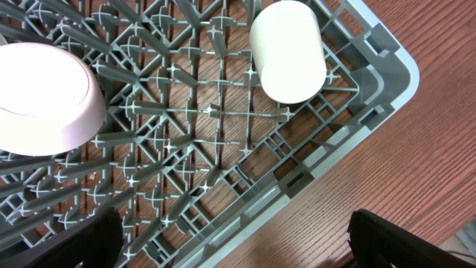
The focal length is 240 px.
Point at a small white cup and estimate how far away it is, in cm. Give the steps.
Location: (52, 99)
Opposite edges: (53, 46), (53, 153)
Apparent size = 153 - 46 = 107 px
Real size ≈ 11.1 cm
Depth = focal length × real size / apparent size = 240 × 11.1 / 107 = 24.9 cm
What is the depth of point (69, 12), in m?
0.287
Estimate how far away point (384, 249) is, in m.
0.074
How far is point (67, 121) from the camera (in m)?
0.234
